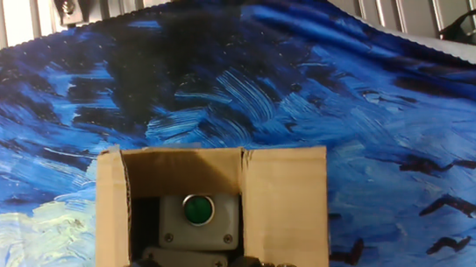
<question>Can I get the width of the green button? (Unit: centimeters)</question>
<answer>Approx. 2.4 centimeters.</answer>
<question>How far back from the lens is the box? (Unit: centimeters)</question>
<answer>Approx. 28.1 centimeters.</answer>
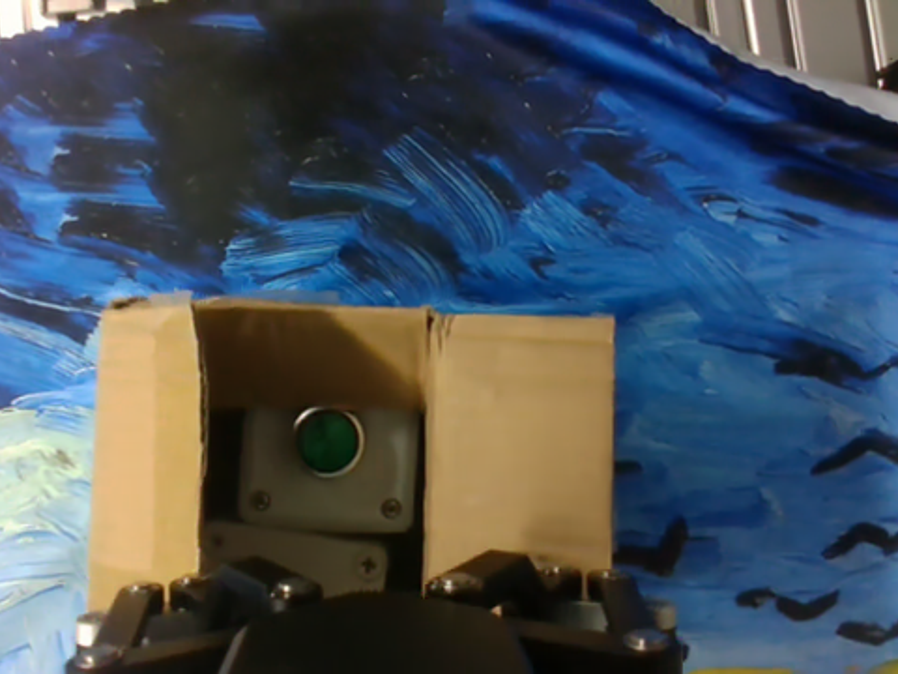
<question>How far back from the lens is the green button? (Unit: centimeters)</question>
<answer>Approx. 33.1 centimeters.</answer>
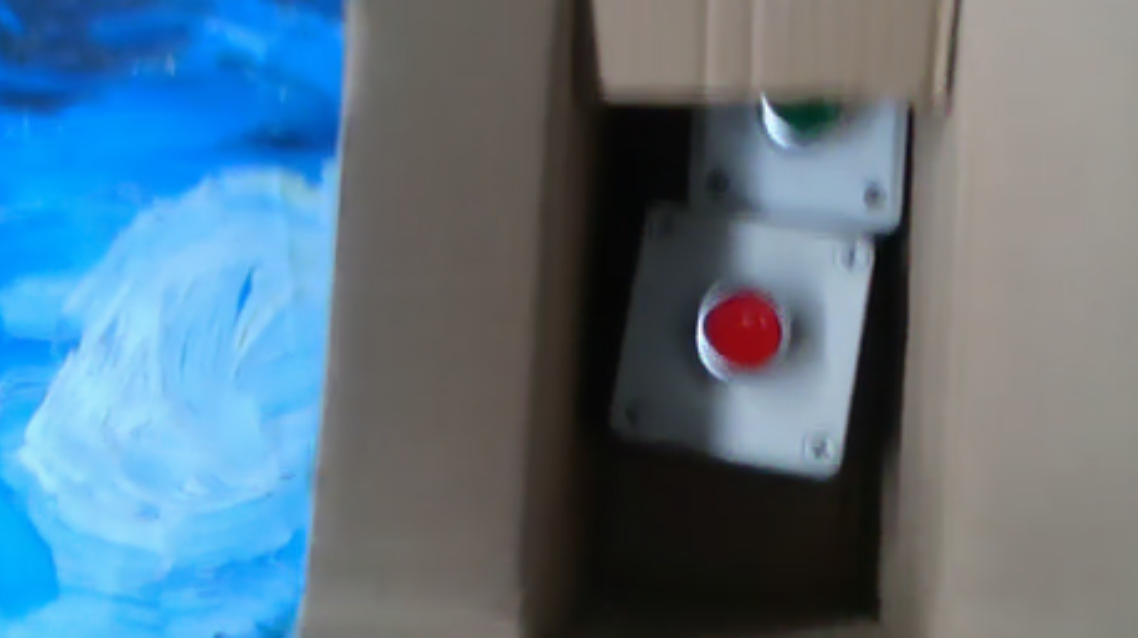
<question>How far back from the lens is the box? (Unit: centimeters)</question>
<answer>Approx. 28.7 centimeters.</answer>
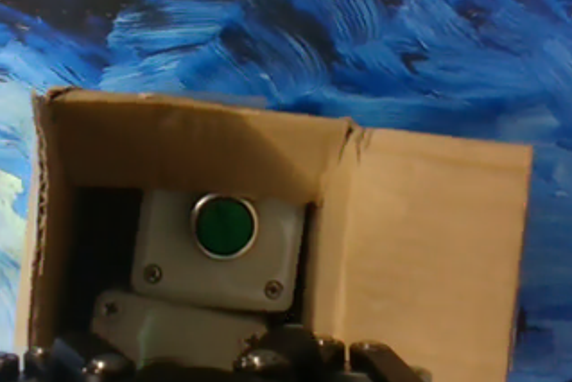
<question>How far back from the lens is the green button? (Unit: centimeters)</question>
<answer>Approx. 34.1 centimeters.</answer>
